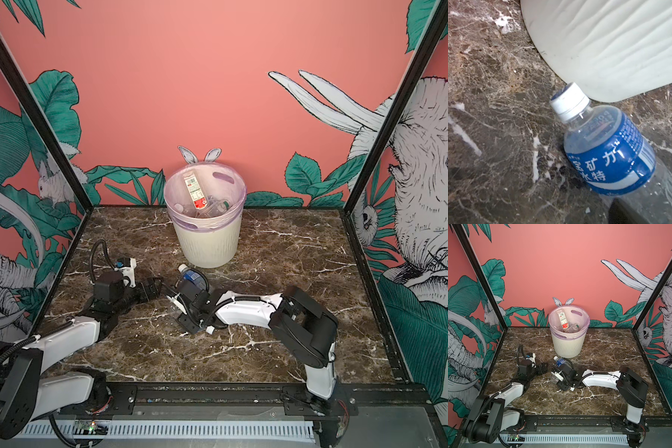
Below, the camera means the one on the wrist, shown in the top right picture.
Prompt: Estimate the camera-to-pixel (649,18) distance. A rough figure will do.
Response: Looks like 172 millimetres.

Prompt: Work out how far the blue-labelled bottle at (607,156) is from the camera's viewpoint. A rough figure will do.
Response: Depth: 183 millimetres.

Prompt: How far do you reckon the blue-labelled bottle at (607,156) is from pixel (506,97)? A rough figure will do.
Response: They're about 99 millimetres apart.

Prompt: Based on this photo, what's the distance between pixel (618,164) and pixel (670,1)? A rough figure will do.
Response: I'd say 116 millimetres.

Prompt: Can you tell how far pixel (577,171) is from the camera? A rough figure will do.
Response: Looks like 226 millimetres.

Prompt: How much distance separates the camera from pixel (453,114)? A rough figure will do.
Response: Estimated at 158 millimetres.

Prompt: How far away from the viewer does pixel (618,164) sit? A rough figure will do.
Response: 185 millimetres from the camera.

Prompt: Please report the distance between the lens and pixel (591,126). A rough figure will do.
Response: It's roughly 186 millimetres from the lens.

